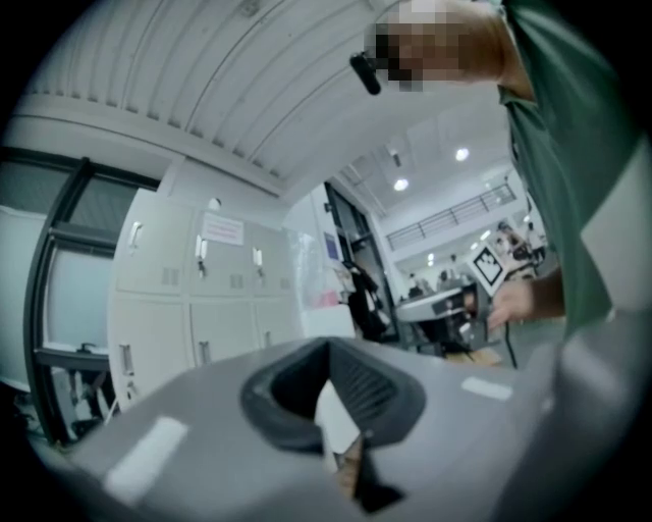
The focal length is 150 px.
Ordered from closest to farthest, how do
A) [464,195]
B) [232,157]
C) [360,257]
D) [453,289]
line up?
[453,289], [232,157], [360,257], [464,195]

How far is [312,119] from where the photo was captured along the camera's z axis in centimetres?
116.2

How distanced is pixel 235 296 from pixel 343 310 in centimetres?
82.9

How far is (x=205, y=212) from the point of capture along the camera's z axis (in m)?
0.626

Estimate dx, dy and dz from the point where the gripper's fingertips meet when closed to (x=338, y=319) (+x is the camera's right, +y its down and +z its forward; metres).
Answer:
(0.077, 0.387, 1.008)

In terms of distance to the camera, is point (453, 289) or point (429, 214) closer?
point (453, 289)

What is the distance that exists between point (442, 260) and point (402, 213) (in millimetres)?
2650

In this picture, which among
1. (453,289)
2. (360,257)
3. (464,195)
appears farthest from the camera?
(464,195)

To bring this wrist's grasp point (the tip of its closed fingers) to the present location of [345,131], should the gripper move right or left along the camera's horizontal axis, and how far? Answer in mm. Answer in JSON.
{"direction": "right", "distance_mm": 173}

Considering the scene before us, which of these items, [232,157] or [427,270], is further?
[427,270]

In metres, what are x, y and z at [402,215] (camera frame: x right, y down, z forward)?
(3.322, -2.022, 6.249)

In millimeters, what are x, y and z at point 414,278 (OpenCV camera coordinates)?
(3155, 636, 5168)

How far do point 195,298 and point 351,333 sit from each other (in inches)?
43.13

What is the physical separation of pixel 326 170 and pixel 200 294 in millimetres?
1553

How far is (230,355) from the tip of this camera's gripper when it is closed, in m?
0.658

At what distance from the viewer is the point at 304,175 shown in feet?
5.069

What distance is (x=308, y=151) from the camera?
1.487 m

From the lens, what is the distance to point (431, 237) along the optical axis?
5604 millimetres

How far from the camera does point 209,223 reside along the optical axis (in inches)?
24.88

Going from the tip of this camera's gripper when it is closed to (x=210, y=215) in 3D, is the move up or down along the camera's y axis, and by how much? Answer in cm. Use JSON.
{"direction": "up", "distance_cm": 28.3}

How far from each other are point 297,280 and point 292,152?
1.422m

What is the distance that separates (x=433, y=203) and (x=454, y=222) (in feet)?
3.921

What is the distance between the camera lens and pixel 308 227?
6.915 feet

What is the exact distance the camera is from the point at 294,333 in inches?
31.90

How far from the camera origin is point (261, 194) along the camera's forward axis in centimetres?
160.5

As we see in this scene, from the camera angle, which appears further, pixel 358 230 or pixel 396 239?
pixel 396 239

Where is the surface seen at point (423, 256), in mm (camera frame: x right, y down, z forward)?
(4063, -213, 5928)
